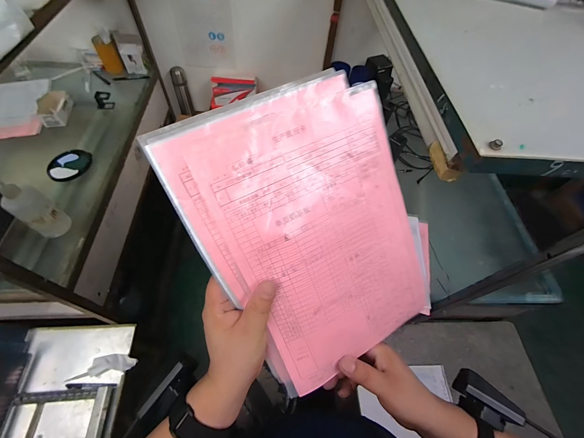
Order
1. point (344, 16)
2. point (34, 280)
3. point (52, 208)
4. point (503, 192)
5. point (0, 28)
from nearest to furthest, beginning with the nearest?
point (0, 28) → point (34, 280) → point (52, 208) → point (503, 192) → point (344, 16)

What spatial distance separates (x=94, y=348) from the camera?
833 mm

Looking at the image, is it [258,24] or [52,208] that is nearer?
[52,208]

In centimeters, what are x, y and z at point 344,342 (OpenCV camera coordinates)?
(6.4, 14.9, 32.5)

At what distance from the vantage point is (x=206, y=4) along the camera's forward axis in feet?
3.175

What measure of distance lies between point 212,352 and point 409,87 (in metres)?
0.454

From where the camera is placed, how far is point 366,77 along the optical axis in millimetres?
1133

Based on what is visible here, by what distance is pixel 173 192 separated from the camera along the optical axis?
0.252 metres

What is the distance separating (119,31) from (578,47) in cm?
133.6

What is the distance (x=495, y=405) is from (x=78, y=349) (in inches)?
41.05

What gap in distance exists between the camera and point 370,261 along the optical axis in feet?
1.057

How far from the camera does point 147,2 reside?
3.136 feet

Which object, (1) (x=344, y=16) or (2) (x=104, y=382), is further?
(1) (x=344, y=16)

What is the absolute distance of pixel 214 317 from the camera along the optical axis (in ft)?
0.920

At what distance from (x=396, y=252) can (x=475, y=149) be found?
14.0cm

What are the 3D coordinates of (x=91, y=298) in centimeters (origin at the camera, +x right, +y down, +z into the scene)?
(-53.9, 21.3, 72.7)

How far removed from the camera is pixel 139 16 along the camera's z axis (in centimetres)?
98.8

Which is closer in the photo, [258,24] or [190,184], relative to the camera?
[190,184]

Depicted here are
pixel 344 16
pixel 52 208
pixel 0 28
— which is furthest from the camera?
pixel 344 16

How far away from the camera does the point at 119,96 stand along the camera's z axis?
1081mm

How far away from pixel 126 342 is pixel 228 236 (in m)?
0.812

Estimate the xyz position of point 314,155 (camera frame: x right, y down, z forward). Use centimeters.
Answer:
(2.5, -6.8, 28.9)

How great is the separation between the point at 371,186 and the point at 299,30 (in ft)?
3.294
